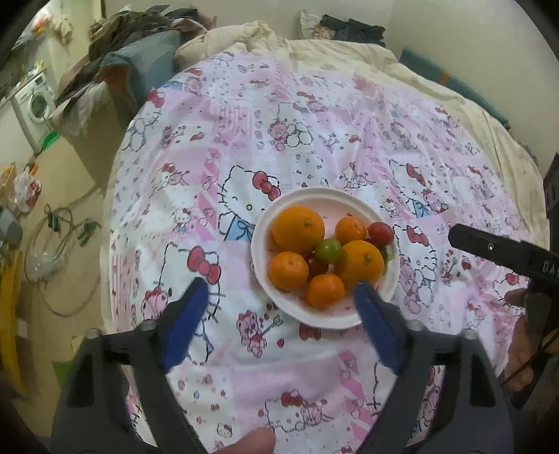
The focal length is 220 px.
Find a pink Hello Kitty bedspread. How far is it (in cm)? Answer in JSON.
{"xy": [239, 131], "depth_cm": 37.9}
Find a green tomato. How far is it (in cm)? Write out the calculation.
Pixel: (328, 249)
Edges: (314, 251), (342, 251)
Apparent size = 342 - 314 = 28 px
Physical size: about 3.2 cm
Distance = focal length * physical size / apparent size = 220 * 3.2 / 28 = 25.1 cm
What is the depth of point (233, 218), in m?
0.276
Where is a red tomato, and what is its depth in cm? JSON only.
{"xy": [381, 232], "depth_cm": 26.6}
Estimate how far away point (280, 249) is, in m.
0.274
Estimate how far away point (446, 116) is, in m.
0.586
